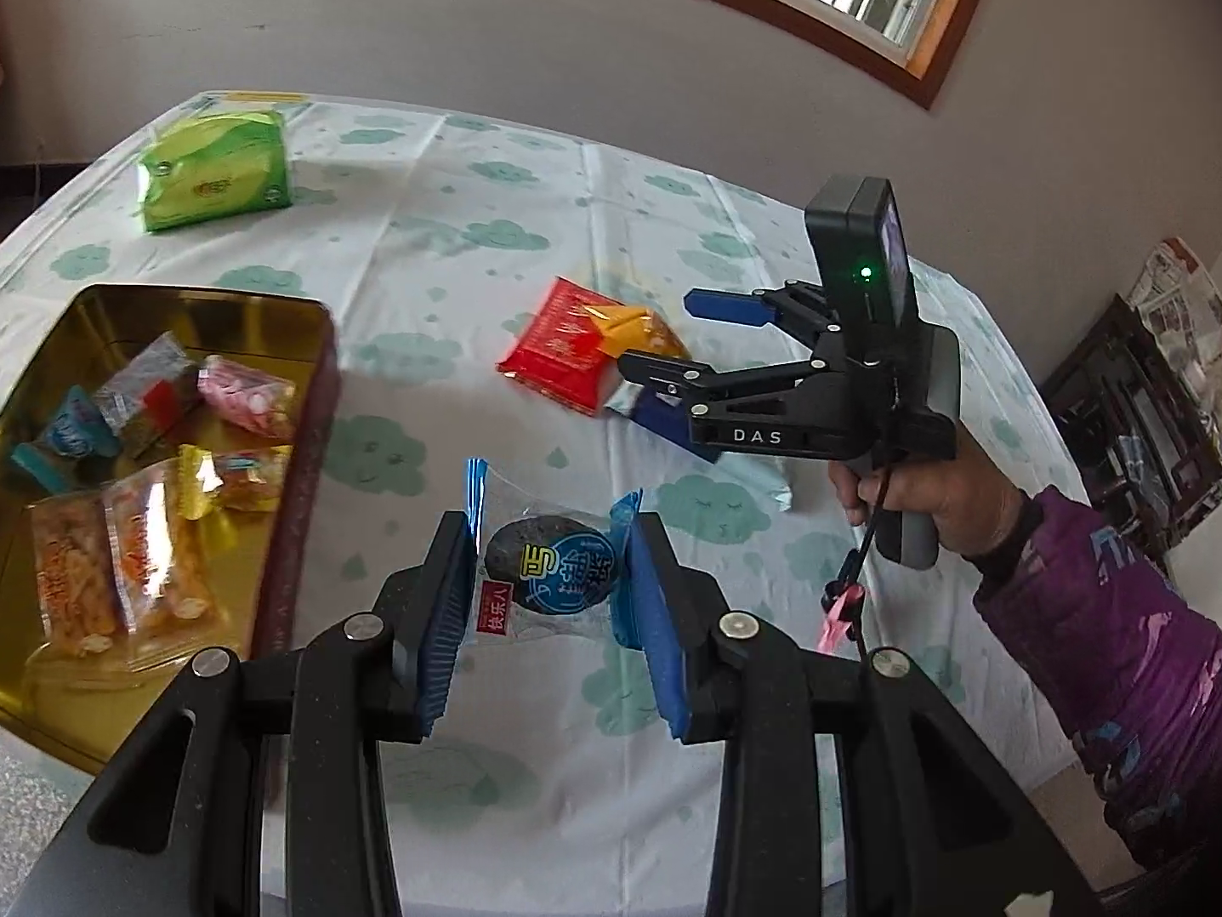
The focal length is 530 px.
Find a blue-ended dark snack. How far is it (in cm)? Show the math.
Position in the image: (558, 562)
Edge pixels: (485, 564), (617, 564)
Span in pixels = 617 - 485 = 132 px
Real span ≈ 3.1 cm
Distance from the camera = focal length · real span / span in pixels = 530 · 3.1 / 132 = 12.4 cm
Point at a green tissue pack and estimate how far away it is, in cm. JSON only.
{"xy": [223, 163], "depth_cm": 32.4}
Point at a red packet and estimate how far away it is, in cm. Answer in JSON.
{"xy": [558, 359], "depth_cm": 31.2}
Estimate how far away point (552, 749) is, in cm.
18.3
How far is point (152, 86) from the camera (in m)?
1.010
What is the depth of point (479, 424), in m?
0.284
